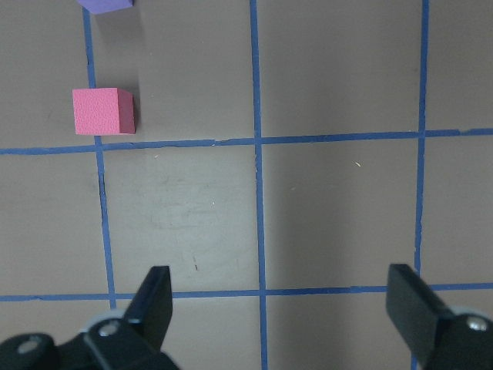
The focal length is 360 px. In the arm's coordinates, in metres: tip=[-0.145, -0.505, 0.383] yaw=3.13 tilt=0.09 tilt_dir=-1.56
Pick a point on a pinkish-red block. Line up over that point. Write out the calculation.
Pinkish-red block: pixel (102, 112)
Where the gripper would land: (267, 179)
Offset right in the image ≈ -0.215 m
Offset up in the image ≈ 0.097 m
Image right, in the arm's axes = (cos(yaw), sin(yaw)) = (cos(3.13), sin(3.13)) = (-1.000, 0.012)
Image up, in the arm's axes = (-sin(yaw), cos(yaw)) = (-0.012, -1.000)
Move = offset right * image right + offset up * image up = -0.215 * (-1.000, 0.012) + 0.097 * (-0.012, -1.000) = (0.214, -0.100) m
New position = tip + move = (-0.145, -0.505) + (0.214, -0.100) = (0.069, -0.605) m
Distance to move = sqrt(0.214^2 + (-0.100)^2) = 0.236 m
Lined up already (within 0.02 m)? 0.236 >= 0.02, so no
